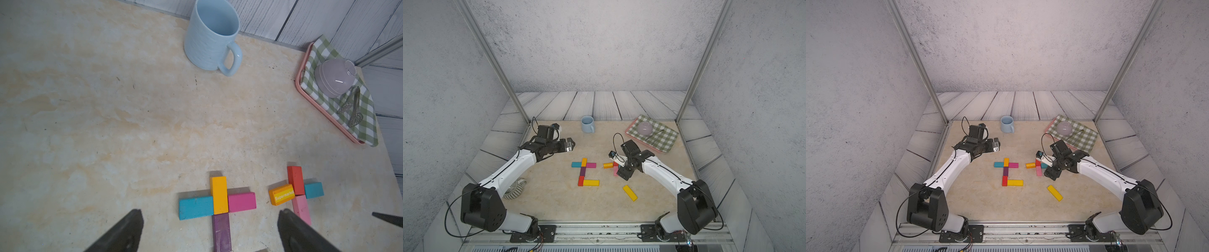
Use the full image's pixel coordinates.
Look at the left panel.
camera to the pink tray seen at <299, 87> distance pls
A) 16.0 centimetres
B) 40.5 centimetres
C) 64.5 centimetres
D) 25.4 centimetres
B)
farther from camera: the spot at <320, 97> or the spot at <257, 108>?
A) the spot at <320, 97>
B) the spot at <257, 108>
A)
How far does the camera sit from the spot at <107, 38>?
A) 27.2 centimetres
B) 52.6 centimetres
A)
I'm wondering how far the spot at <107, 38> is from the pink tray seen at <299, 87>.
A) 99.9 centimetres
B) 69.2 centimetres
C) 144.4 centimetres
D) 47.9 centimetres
D)
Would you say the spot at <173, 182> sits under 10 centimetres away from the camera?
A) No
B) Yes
A)
